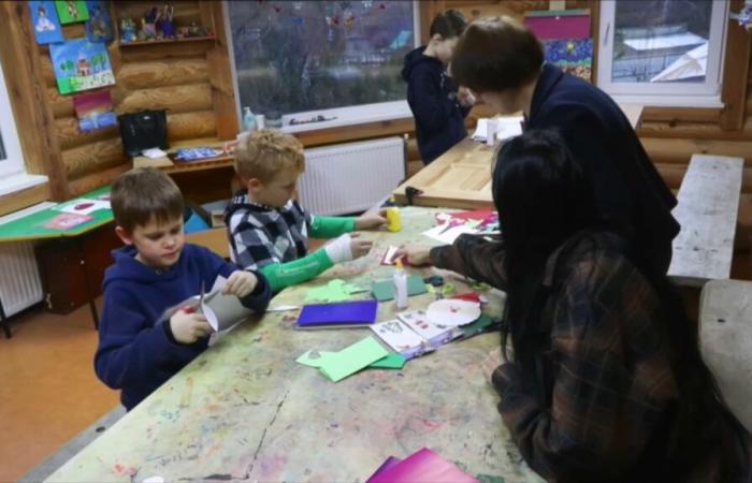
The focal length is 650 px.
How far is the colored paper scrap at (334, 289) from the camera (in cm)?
192.7
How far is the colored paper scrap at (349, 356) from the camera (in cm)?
153.4
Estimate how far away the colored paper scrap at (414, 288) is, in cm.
190.4
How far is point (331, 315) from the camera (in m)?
1.748
